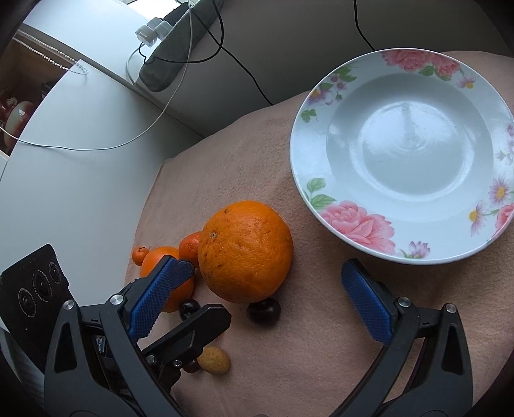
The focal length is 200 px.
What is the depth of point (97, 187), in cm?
31.6
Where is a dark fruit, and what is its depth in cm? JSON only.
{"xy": [265, 313], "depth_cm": 12.1}
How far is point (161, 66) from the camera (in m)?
0.315
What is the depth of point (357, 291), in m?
0.084
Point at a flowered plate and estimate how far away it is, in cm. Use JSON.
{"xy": [402, 149], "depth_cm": 11.0}
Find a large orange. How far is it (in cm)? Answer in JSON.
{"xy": [245, 248], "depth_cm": 10.9}
